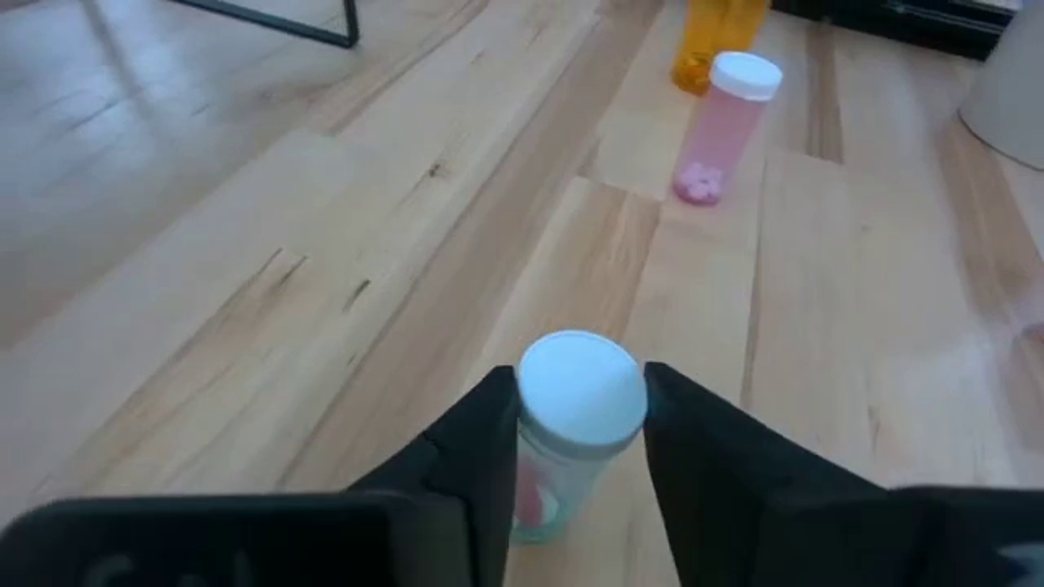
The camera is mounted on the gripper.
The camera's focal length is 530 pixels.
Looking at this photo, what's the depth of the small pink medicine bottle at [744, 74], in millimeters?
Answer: 203 mm
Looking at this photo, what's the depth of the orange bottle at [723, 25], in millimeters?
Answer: 289 mm
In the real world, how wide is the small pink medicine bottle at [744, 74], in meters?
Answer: 0.023 m
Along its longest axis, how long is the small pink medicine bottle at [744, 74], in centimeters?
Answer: 6.6 cm
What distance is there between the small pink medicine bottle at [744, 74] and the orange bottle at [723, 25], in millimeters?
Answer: 110 mm
